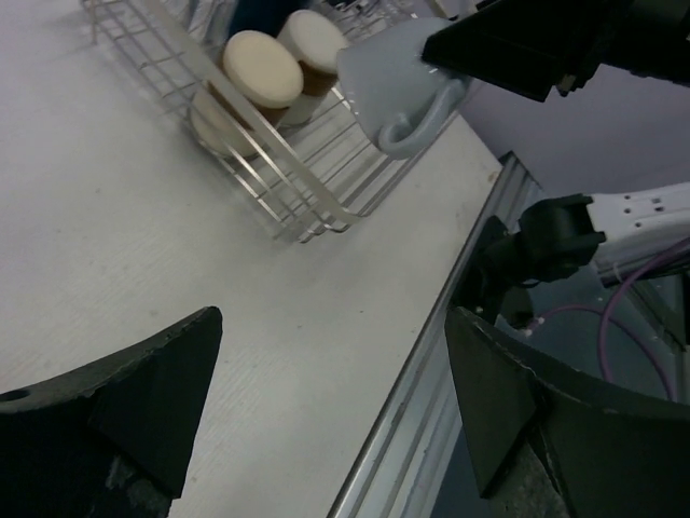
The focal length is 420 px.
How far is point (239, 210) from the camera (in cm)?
39.4
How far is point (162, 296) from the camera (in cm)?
32.6
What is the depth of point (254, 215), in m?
0.403
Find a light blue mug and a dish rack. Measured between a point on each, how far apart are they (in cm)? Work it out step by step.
Light blue mug: pixel (401, 97), depth ≈ 27.8 cm
Dish rack: pixel (346, 169), depth ≈ 50.0 cm
Offset in the image plane ≈ 3.9 cm
Depth offset = 50.0 - 27.8 = 22.2 cm
Distance = √(offset in the image plane² + depth offset²) = √(3.9² + 22.2²) = 22.5 cm
